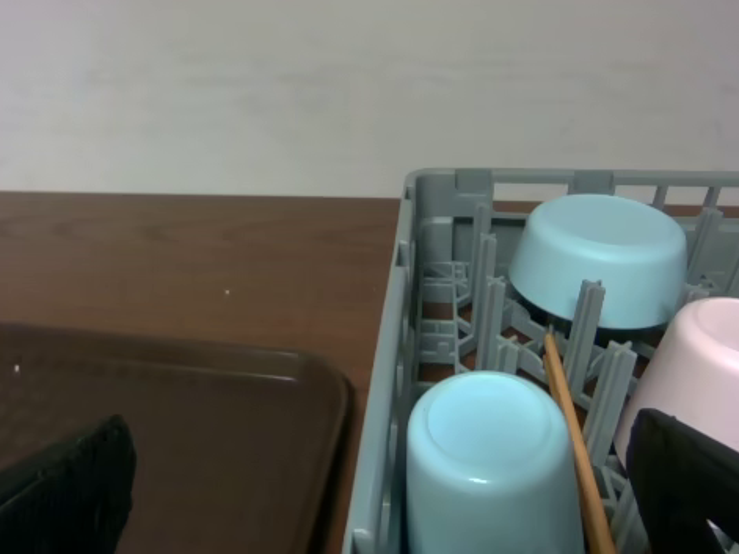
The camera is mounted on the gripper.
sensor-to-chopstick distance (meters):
0.227
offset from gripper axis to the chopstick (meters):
0.101 right / 0.130 down
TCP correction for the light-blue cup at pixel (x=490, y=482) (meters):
0.038 right / 0.055 down
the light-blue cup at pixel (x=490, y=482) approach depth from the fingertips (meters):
0.045
